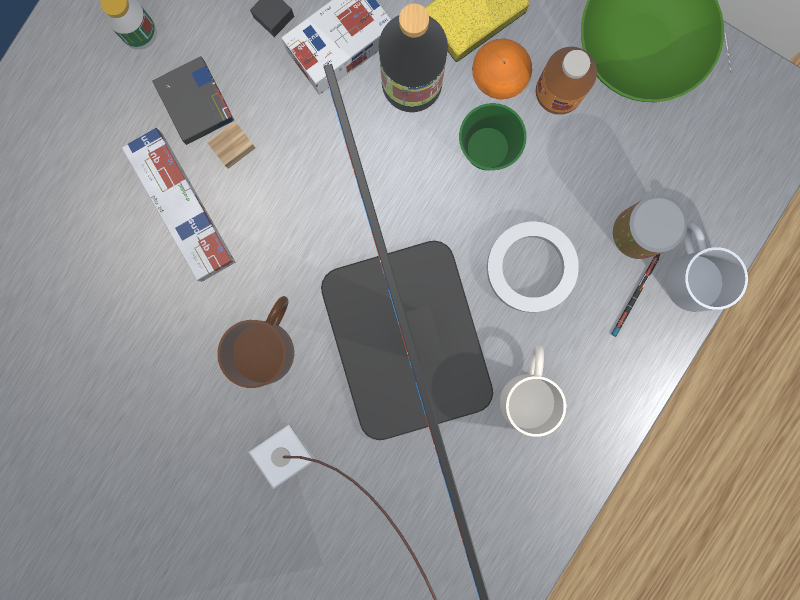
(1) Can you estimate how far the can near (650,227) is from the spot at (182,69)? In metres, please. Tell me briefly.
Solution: ~0.60 m
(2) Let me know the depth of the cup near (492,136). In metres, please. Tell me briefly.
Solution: 1.51 m, roughly.
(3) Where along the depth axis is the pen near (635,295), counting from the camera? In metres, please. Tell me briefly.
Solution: Roughly 1.50 m from the viewpoint.
